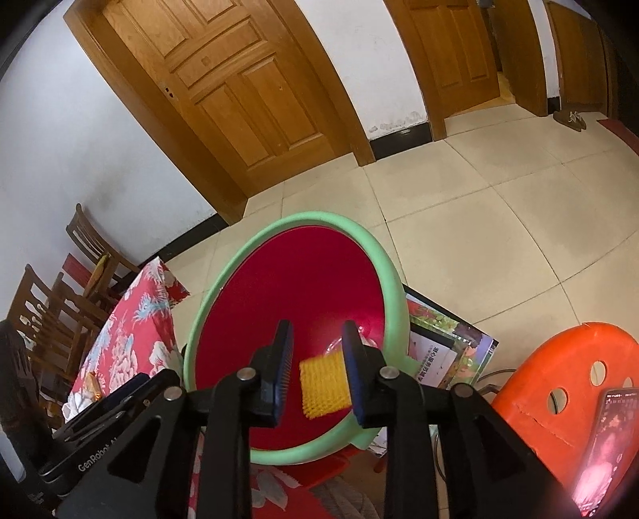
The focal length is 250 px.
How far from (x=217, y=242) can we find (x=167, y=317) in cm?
127.3

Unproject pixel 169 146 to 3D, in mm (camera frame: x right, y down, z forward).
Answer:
(-802, -642, 1043)

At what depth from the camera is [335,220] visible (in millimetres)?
221

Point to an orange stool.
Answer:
(571, 379)

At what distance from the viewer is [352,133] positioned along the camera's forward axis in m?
1.10

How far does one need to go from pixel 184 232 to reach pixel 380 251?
1.68 metres

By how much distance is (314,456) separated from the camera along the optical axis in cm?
13.2

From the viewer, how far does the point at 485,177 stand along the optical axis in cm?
83.0

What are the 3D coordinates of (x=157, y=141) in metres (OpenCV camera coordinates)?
(-0.873, -0.669, 1.000)

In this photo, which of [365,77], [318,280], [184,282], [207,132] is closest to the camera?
[318,280]

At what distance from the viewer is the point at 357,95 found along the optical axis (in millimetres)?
939

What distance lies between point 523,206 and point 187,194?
1.72m

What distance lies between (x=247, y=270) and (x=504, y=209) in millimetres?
915

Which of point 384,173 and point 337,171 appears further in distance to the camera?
point 337,171

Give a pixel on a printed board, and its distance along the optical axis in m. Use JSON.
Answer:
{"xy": [447, 351], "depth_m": 0.335}

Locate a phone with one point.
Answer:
(607, 443)

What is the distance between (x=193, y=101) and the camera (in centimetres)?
104.2

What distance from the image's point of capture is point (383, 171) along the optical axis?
44.65 inches

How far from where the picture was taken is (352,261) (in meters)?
0.27

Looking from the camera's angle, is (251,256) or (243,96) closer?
(251,256)
